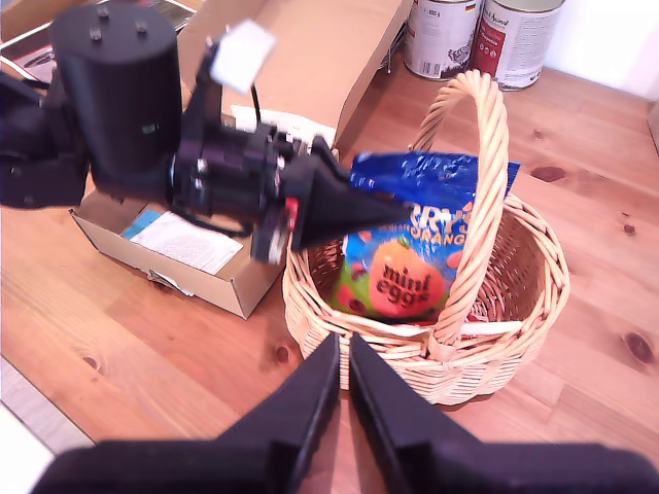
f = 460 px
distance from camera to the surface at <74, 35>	22.9cm.
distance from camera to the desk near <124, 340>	45.3cm.
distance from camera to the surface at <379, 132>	62.9cm.
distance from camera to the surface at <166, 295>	48.1cm.
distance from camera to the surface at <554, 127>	62.5cm.
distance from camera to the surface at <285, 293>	35.9cm.
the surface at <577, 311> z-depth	46.1cm.
